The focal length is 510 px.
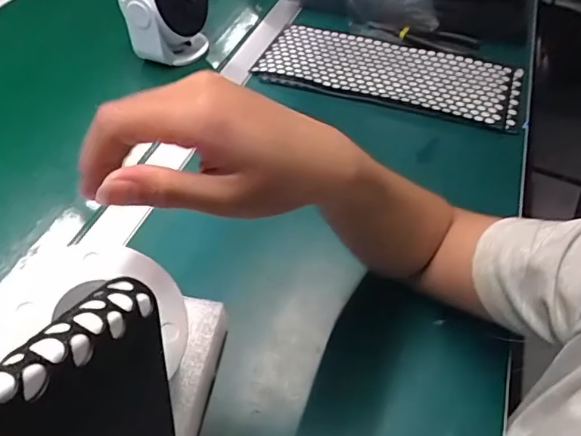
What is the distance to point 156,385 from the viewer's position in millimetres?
210

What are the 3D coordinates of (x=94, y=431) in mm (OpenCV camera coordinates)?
(-75, 82, 194)

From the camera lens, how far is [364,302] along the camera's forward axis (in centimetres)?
44.2

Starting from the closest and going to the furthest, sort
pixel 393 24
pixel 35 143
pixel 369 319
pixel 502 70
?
pixel 369 319 < pixel 502 70 < pixel 393 24 < pixel 35 143

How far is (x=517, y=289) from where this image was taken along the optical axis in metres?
0.33

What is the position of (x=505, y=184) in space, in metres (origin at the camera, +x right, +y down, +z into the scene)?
(0.262, -0.041, 0.619)

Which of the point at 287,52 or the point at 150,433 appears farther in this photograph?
the point at 287,52

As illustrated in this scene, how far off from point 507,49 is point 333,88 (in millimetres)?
274

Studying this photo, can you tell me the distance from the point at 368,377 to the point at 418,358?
4.4 centimetres

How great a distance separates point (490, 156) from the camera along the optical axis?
60.0cm

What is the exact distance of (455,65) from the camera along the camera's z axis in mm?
674

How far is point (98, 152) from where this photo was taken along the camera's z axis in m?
0.21

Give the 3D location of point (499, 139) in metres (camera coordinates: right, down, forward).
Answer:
(0.244, -0.091, 0.593)

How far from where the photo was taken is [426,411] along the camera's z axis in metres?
0.39

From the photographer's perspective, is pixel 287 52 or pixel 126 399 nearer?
pixel 126 399

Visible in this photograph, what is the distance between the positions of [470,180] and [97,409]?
52.2 centimetres

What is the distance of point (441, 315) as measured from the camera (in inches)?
16.77

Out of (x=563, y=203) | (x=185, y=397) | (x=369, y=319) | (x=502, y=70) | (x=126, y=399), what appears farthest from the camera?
(x=563, y=203)

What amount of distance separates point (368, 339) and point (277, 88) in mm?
359

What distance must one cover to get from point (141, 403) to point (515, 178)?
0.54 m

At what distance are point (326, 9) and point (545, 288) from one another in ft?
1.98

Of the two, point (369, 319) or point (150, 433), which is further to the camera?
point (369, 319)

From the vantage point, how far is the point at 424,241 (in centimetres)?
37.0
